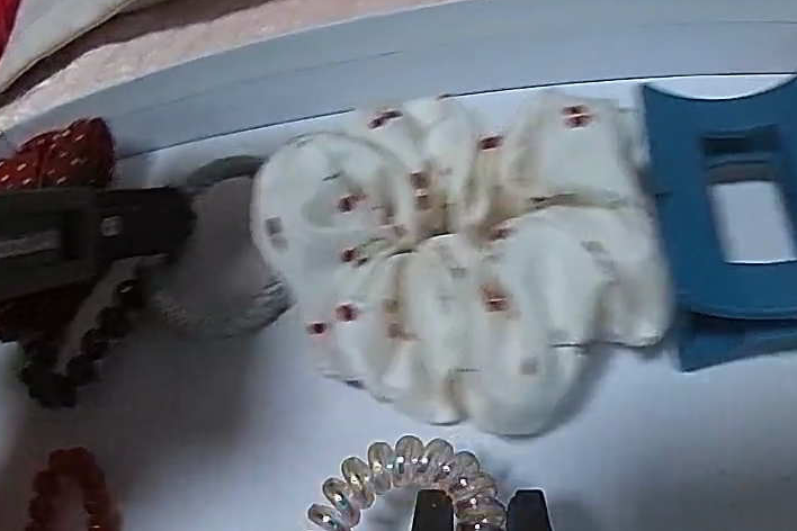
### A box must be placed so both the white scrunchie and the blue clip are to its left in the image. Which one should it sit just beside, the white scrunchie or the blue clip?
the blue clip

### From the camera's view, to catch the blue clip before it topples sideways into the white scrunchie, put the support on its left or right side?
left

